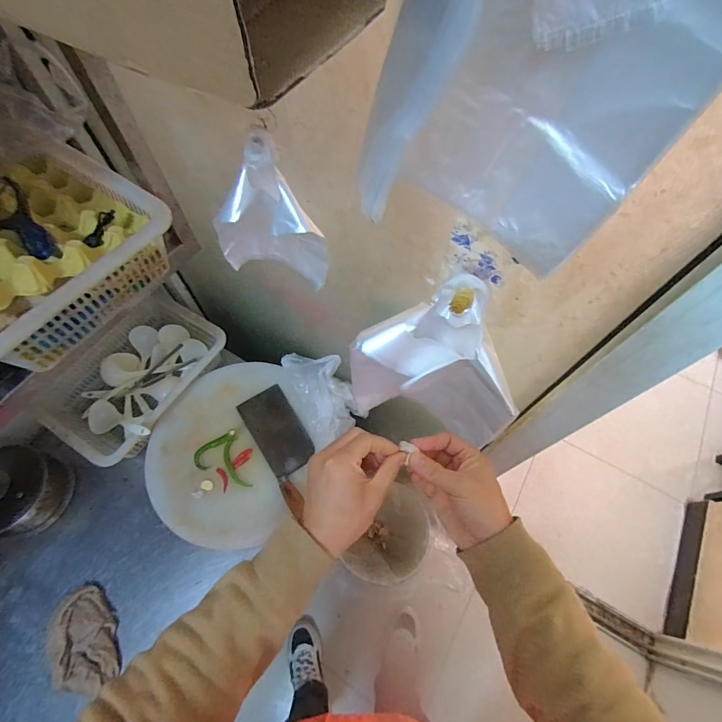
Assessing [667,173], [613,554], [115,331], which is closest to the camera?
[667,173]

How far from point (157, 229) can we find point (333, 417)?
1.480 ft

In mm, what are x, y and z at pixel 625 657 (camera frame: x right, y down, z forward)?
(895, 1004, 1276)

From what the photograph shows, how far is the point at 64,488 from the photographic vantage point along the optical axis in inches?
29.13

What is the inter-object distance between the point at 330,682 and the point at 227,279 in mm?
1334

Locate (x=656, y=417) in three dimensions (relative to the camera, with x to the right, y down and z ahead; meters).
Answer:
(1.281, 0.244, 1.637)

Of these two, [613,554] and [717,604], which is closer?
[717,604]

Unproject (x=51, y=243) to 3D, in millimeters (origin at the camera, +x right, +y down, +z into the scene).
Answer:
(-351, -134, 428)

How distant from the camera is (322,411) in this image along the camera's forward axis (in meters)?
0.750

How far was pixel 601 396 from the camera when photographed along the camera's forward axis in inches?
15.90

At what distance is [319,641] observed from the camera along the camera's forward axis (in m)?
1.246

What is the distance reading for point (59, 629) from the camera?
0.635 meters

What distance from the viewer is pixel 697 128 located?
0.711ft

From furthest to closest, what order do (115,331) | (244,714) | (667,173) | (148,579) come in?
(244,714), (115,331), (148,579), (667,173)

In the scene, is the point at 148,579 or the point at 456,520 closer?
the point at 456,520

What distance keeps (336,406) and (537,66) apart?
2.026 feet

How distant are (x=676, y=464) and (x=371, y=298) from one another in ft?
5.885

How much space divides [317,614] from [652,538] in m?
1.303

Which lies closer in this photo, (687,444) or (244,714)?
(244,714)

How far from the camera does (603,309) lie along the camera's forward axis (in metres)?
0.344

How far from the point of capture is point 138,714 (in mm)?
281

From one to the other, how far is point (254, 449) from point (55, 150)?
55.6cm

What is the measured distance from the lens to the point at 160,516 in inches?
27.53
